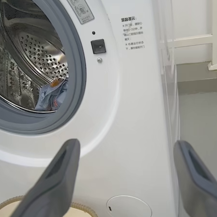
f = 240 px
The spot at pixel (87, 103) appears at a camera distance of 0.434m.
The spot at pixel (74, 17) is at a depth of 0.359m.
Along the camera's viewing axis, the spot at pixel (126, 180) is 0.478m out.
